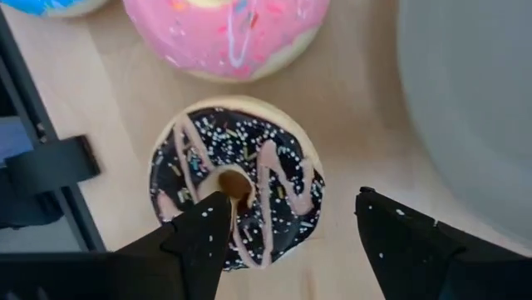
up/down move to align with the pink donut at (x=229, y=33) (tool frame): 6 centimeters up
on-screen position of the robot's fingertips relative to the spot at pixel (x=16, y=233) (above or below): above
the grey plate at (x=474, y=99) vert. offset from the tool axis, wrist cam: 4 centimeters up
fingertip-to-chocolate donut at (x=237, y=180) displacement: 2 centimeters to the left, then 0 centimeters up, then 1 centimeter forward
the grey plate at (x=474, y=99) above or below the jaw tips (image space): above
